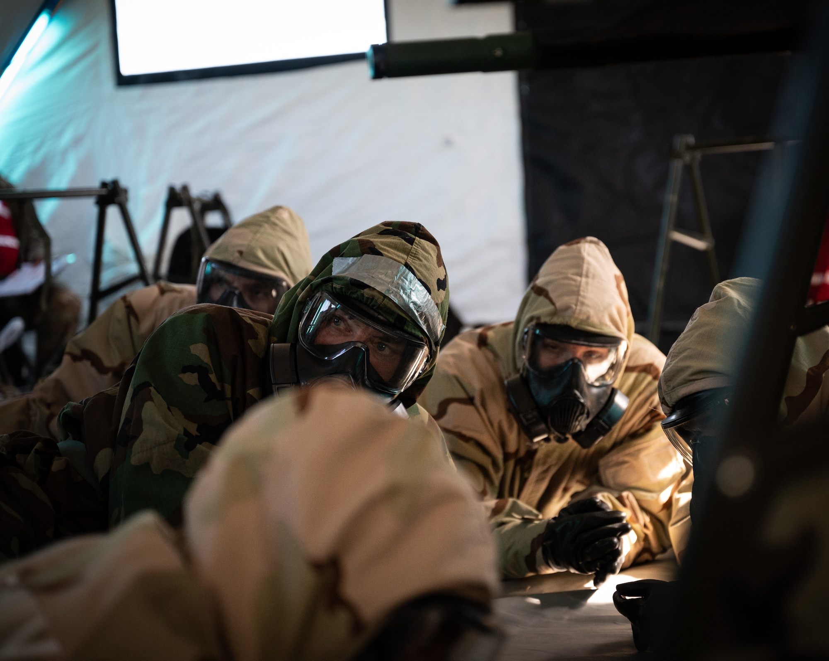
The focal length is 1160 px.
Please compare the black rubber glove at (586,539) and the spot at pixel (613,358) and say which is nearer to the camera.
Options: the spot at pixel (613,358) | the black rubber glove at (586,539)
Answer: the black rubber glove at (586,539)
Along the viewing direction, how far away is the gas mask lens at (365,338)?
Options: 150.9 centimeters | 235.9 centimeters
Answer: 150.9 centimeters
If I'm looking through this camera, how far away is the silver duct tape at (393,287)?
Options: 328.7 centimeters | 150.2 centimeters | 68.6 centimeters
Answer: 150.2 centimeters
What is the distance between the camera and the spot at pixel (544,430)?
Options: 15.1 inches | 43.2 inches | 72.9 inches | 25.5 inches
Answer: 72.9 inches
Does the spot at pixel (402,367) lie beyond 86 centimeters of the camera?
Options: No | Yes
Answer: Yes
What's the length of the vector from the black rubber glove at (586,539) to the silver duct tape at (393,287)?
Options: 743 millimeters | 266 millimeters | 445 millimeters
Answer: 445 millimeters
